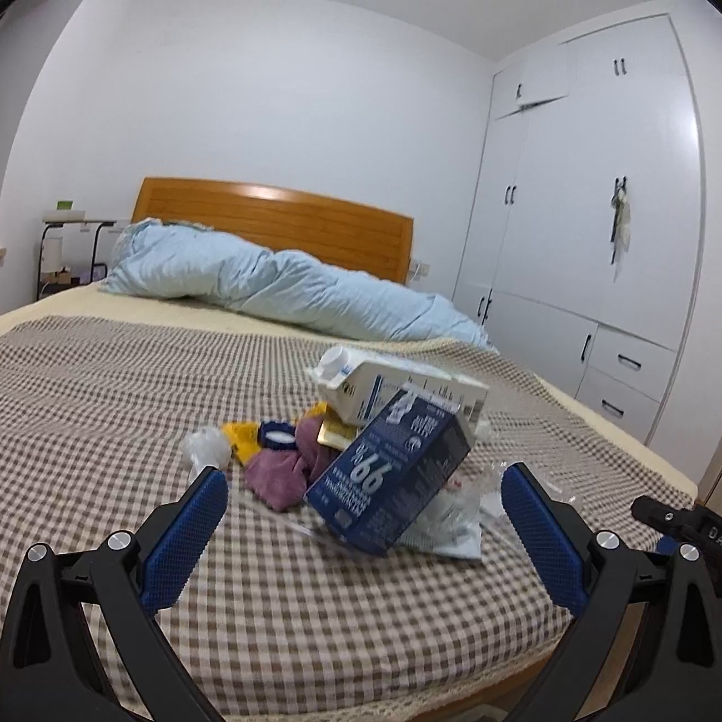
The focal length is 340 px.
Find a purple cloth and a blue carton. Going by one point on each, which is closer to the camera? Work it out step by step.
Purple cloth: at (276, 477), depth ≈ 30.1 cm
Blue carton: at (400, 462), depth ≈ 24.4 cm
Compare the depths: 24.4 < 30.1
Answer: blue carton
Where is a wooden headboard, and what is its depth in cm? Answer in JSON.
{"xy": [354, 236], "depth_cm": 203.5}
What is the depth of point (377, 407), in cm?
35.1
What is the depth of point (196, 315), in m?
0.974
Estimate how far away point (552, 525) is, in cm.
7.7
